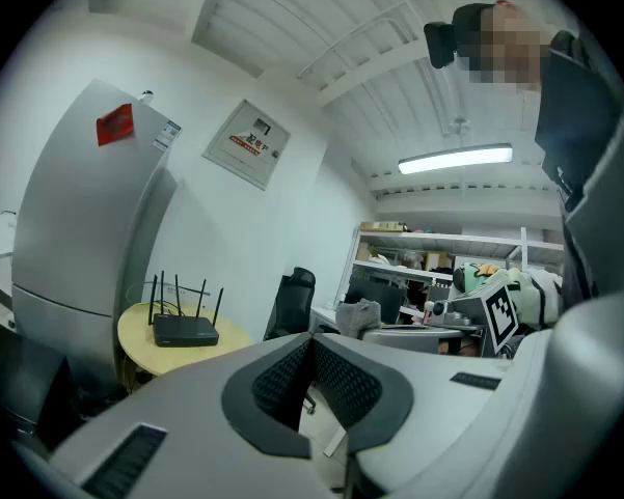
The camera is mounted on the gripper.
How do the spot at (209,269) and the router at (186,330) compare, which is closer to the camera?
the router at (186,330)
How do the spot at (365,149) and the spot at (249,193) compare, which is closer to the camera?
the spot at (249,193)
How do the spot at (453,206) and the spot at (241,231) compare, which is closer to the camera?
the spot at (241,231)
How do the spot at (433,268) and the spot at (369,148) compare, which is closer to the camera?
the spot at (433,268)
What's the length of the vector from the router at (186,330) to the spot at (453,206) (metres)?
about 3.45 m
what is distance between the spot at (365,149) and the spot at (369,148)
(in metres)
about 0.05 m
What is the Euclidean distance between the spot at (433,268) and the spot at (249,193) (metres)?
about 2.30 m
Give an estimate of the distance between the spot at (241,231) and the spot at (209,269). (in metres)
about 0.33 m
